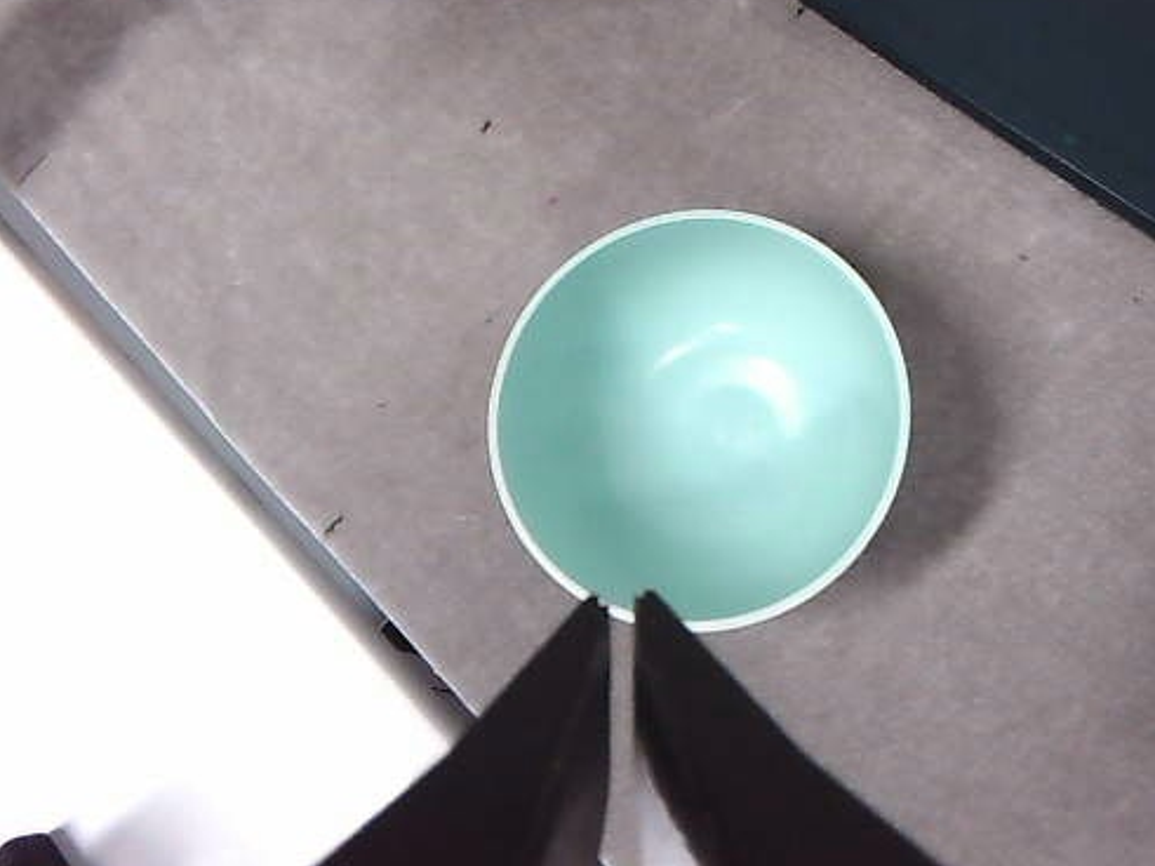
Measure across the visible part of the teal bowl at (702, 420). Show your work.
Physical span ~ 11.6 cm
Opposite edges: (501, 358), (901, 472)
Span in pixels = sqrt((901 - 501)**2 + (472 - 358)**2) = 416 px
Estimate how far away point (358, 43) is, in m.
0.428
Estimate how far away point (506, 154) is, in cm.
39.7
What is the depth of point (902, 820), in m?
0.306
